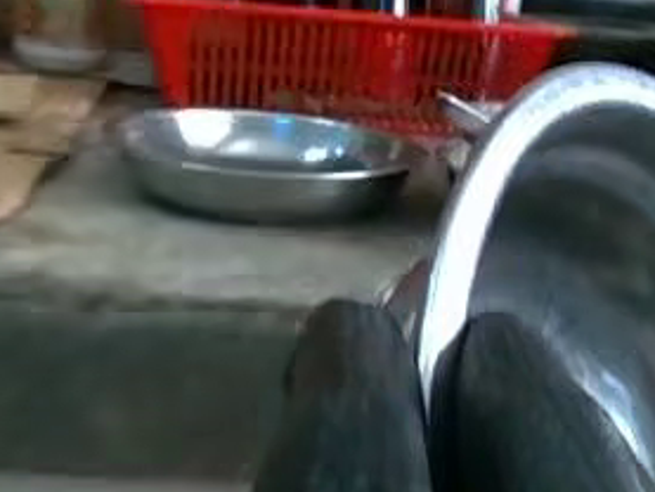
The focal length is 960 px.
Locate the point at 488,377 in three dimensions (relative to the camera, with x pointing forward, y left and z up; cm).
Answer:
(8.3, -1.4, -1.1)

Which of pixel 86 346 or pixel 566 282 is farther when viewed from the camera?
pixel 86 346

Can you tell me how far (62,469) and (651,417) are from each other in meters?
0.233

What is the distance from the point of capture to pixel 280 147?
1.736ft

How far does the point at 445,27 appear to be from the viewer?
0.634 meters

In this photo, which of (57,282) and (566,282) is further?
(57,282)

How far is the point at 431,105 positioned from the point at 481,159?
1.871 ft

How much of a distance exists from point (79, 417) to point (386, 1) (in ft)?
1.371

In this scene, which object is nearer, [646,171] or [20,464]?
[646,171]

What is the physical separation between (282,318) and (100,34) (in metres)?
0.509

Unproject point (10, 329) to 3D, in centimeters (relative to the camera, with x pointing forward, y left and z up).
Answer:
(33.0, 10.9, -2.9)

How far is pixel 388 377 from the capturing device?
7.8 cm

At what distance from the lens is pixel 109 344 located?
1.096 feet

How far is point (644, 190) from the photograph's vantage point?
0.175 meters

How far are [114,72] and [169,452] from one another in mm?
491

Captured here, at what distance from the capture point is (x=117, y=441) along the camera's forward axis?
0.346m

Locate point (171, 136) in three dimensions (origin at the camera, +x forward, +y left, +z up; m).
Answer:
(0.511, 0.082, 0.058)

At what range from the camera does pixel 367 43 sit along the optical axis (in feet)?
2.106

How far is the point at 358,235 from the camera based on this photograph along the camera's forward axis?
419 mm

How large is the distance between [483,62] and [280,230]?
29.5cm

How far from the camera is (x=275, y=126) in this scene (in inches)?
21.09
